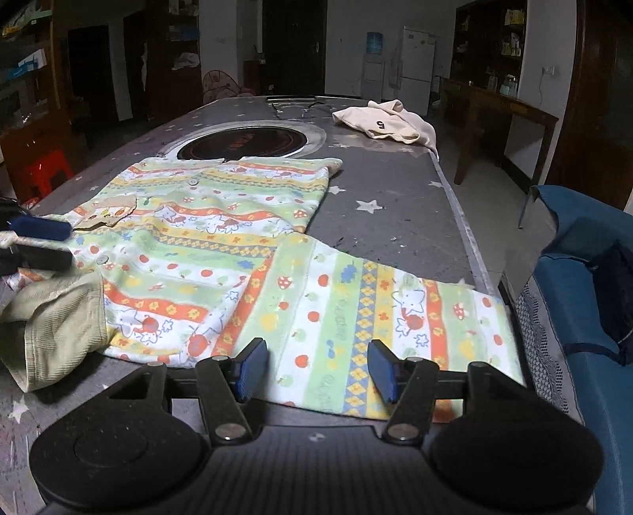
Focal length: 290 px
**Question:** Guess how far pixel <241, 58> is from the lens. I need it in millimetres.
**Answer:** around 3337 millimetres

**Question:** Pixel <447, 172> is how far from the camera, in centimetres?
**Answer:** around 221.0 centimetres

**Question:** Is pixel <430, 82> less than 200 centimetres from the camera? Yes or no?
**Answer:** no

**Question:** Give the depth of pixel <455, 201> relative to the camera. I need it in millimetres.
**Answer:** around 335 millimetres

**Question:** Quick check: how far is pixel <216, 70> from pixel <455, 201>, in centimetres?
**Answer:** around 441.8 centimetres

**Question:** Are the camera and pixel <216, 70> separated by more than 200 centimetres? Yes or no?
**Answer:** yes

